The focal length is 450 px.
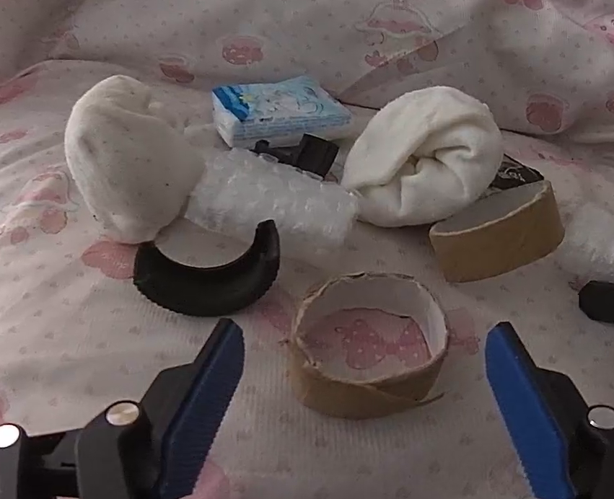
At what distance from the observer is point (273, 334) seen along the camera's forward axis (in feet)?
0.488

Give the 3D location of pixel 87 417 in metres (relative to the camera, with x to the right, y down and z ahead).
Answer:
(-0.071, 0.054, 0.122)

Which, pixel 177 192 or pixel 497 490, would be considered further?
pixel 177 192

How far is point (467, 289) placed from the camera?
16.8 cm

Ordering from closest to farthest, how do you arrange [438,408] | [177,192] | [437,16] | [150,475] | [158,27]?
[150,475] < [438,408] < [177,192] < [437,16] < [158,27]

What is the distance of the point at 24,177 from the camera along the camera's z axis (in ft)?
0.684

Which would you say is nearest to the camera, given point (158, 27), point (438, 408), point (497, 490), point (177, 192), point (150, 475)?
point (150, 475)

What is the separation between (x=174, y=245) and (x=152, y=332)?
43 mm

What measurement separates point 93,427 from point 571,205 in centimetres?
23.7

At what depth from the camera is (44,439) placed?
3.06 inches

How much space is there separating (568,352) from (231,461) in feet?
0.413

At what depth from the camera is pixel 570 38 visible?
24.0 centimetres

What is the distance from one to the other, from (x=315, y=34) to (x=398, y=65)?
0.194 feet

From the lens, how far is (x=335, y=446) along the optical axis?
0.395 ft

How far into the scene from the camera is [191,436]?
8.3 centimetres

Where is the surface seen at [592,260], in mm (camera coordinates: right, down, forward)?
(116, 7, 154)

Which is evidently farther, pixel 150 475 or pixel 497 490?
pixel 497 490

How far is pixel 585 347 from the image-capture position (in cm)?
14.7

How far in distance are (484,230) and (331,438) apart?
0.090 meters

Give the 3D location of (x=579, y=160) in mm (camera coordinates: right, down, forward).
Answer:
(188, -60, 263)

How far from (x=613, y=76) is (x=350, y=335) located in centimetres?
25.1

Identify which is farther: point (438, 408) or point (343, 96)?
point (343, 96)

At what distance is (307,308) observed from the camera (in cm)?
13.4
